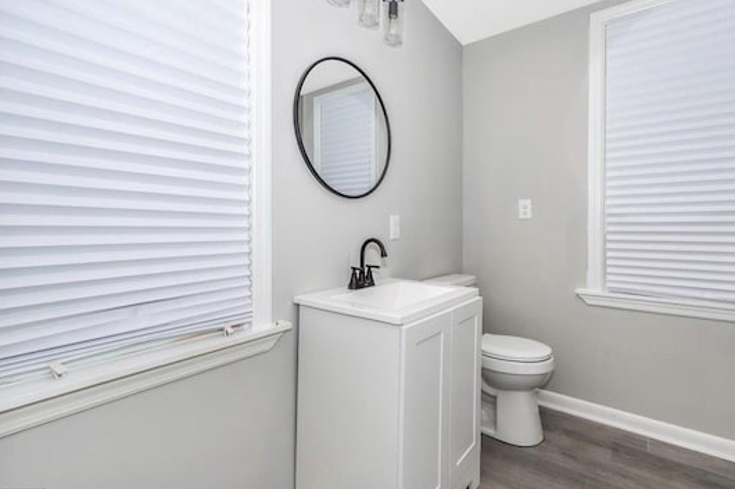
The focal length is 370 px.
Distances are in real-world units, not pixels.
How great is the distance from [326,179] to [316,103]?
33cm

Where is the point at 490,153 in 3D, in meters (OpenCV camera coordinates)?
(0.88, -0.65, 2.51)

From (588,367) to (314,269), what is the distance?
1.80 meters

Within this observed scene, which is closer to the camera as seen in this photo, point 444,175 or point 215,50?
point 215,50

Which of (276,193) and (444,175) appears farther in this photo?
(444,175)

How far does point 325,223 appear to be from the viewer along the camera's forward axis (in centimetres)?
162

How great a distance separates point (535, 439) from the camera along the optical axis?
1970 mm

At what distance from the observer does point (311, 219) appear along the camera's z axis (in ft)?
5.14

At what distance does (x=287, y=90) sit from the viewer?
4.75 ft

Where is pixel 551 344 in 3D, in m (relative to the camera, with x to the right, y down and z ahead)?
(1.19, 0.64, 2.31)

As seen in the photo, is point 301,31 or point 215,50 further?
point 301,31

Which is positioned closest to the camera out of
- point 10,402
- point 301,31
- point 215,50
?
point 10,402

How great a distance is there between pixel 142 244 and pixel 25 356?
35 centimetres

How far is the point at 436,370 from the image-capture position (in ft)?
4.39

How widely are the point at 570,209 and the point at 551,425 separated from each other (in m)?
1.30

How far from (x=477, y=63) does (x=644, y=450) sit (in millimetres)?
2556

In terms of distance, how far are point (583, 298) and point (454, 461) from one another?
1.30m

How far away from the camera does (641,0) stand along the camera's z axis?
187cm

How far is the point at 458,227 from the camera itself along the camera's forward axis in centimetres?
262

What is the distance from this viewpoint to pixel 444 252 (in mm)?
2467

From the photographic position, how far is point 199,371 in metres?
1.24

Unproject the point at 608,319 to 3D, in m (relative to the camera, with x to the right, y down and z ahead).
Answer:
(1.43, 0.44, 2.09)

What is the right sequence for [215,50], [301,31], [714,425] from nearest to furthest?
[215,50]
[301,31]
[714,425]
